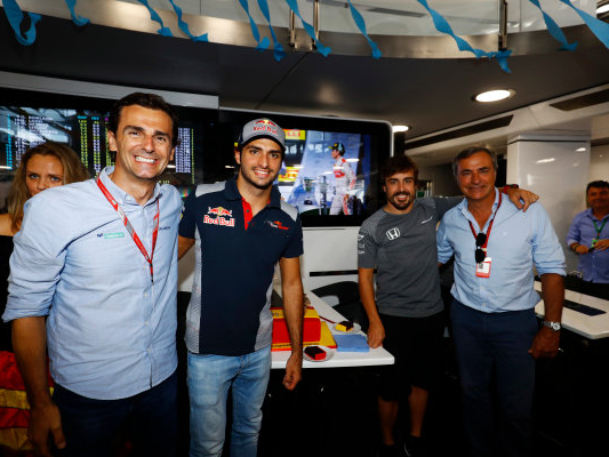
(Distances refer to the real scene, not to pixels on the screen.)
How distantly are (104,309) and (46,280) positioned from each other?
0.68 feet

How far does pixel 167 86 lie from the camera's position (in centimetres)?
297

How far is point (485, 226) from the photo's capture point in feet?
6.71

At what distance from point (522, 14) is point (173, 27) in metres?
2.60

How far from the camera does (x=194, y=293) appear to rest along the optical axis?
1525mm

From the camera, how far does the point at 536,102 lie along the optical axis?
13.4ft

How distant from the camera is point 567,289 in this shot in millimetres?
3196

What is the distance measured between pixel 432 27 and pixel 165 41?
6.68 feet

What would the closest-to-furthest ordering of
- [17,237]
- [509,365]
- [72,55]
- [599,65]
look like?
[17,237], [509,365], [72,55], [599,65]

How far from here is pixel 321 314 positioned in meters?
2.35

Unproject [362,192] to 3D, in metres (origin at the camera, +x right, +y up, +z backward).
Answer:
(0.59, 0.36, -3.27)

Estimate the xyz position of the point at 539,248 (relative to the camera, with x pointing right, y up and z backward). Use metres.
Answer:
(1.41, -0.12, -1.94)

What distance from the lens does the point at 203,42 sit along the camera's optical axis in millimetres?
2190

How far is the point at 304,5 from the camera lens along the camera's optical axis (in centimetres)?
240

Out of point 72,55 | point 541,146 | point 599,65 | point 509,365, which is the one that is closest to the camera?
point 509,365

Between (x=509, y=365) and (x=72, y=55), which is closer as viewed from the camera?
(x=509, y=365)

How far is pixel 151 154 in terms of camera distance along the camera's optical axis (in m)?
1.24

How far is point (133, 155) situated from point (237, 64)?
173 centimetres

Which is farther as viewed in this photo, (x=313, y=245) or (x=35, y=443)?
(x=313, y=245)

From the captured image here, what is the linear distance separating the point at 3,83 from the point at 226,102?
1925 mm

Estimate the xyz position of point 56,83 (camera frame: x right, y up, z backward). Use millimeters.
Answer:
(-2068, 1204, -2688)

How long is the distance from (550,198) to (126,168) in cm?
571

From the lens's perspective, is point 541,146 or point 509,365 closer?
point 509,365
